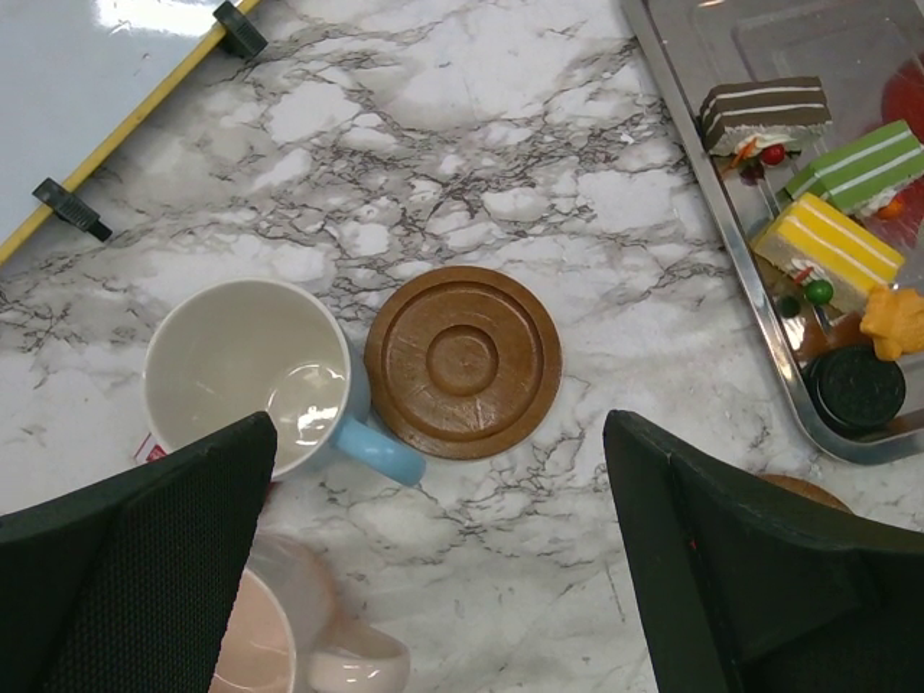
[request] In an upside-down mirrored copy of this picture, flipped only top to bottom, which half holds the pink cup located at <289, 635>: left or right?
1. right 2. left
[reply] 2.
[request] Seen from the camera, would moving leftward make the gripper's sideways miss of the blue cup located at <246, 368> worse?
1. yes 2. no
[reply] 2.
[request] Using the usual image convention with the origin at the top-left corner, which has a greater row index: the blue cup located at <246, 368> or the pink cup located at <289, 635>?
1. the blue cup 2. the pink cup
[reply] 2.
